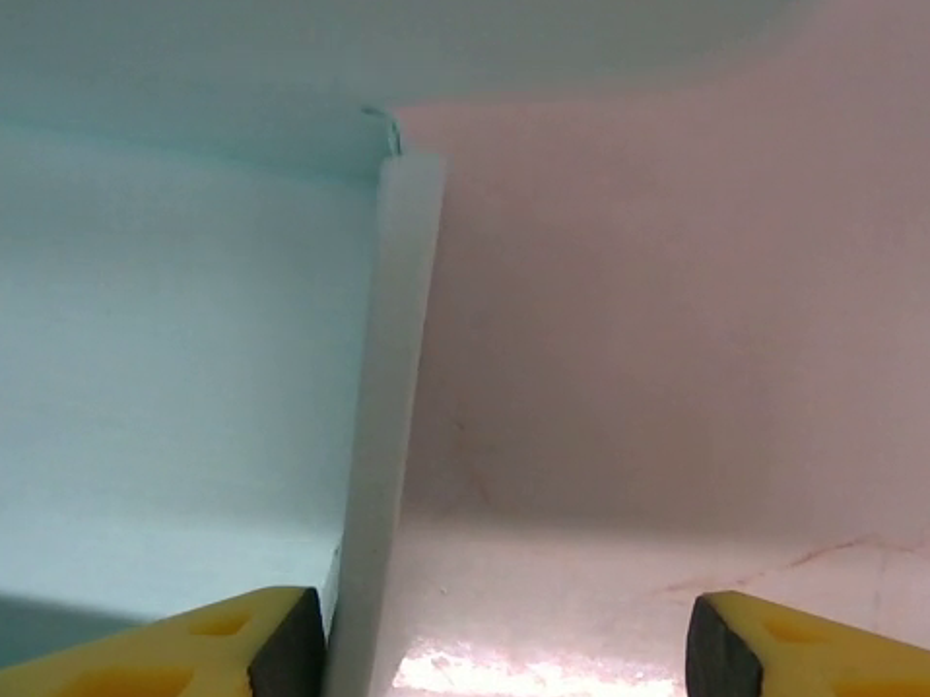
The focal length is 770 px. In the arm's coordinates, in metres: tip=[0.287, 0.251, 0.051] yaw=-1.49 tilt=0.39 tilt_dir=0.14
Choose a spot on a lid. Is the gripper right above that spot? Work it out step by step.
Lid: pixel (136, 6)
Where the gripper would land: (512, 537)
Gap right in the picture ≈ -0.061 m
Gap up in the picture ≈ 0.087 m
Picture right, in the arm's axes = (cos(yaw), sin(yaw)) = (cos(-1.49), sin(-1.49)) = (0.081, -0.997)
Picture up, in the arm's axes = (-sin(yaw), cos(yaw)) = (0.997, 0.081)
Move = gap right × picture right + gap up × picture up = -0.061 × (0.081, -0.997) + 0.087 × (0.997, 0.081) = (0.082, 0.068) m
Target = tip + move = (0.287, 0.251) + (0.082, 0.068) = (0.369, 0.319) m
Distance to move = √(0.082² + 0.068²) = 0.107 m
Lined up (within 0.02 m)? 0.107 ≥ 0.02, so no
